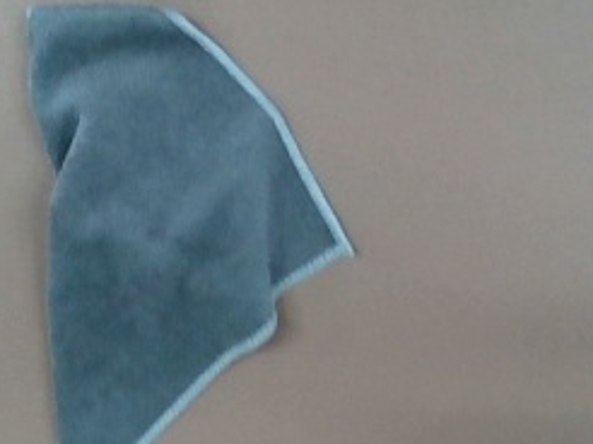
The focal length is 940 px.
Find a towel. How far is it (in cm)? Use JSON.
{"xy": [191, 215], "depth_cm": 53.8}
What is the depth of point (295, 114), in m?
0.532
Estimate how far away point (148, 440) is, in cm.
56.1
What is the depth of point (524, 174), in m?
0.537
